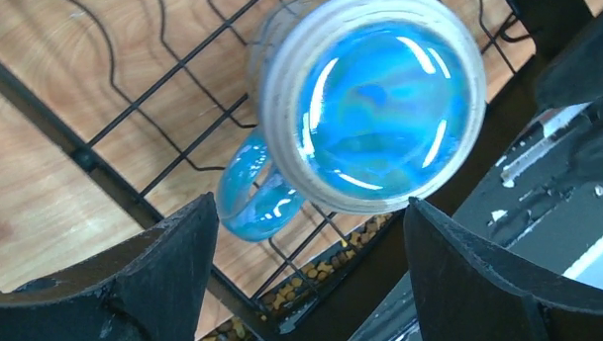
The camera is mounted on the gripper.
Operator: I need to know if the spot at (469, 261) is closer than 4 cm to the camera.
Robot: No
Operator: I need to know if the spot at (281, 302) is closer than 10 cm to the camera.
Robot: No
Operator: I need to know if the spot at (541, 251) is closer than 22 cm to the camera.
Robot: No
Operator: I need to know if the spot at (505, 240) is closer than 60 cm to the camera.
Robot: Yes
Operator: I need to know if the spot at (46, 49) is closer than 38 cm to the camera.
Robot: Yes
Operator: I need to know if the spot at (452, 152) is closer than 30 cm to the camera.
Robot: Yes
